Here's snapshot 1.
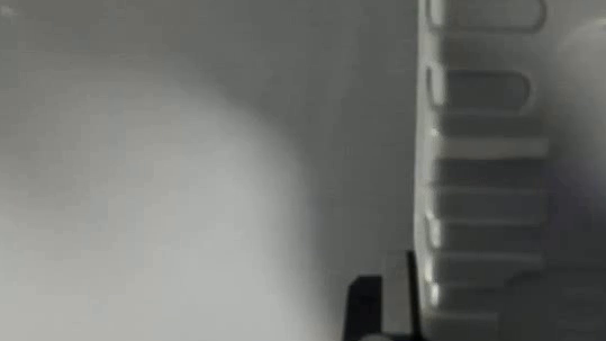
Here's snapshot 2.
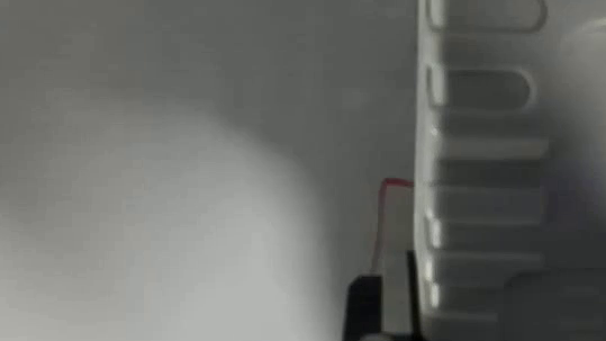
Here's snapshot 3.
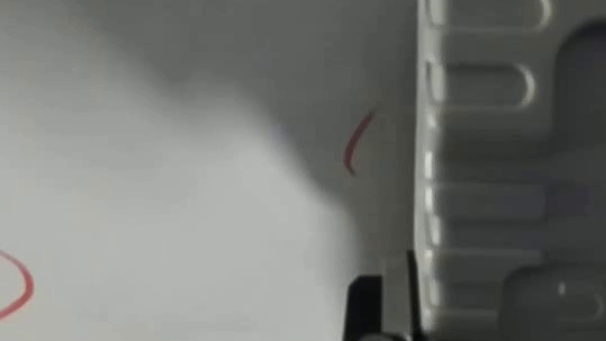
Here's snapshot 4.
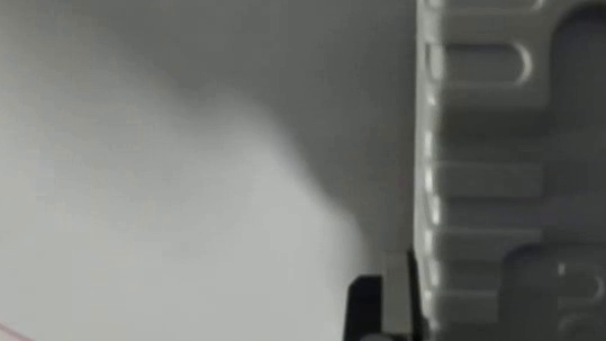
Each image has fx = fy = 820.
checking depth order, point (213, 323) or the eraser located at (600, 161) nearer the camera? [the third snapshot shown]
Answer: eraser located at (600, 161)
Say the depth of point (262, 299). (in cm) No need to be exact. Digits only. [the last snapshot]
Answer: 21
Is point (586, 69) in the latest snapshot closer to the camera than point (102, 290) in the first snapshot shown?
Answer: Yes.
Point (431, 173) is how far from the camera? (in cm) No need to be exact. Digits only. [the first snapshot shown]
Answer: 12
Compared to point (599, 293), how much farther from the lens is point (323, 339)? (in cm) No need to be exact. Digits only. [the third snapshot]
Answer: 9
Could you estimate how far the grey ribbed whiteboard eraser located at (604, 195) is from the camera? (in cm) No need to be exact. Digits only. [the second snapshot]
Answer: 12
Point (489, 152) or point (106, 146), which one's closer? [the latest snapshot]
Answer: point (489, 152)
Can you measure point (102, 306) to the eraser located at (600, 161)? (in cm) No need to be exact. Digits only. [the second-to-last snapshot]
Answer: 14
